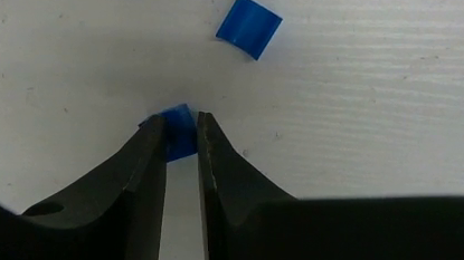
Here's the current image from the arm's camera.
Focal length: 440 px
1. Relative to the photo, should the white platform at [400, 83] be pushed down or up so it arrives at the tiny blue brick at [248, 27]?
up
2. Going by the photo, to move the white platform to where the tiny blue brick at [248, 27] is, would you go right or left?
left
3. Is the tiny blue brick at [248, 27] too wide for fingers limited to a 27 mm opening? True or false?
false
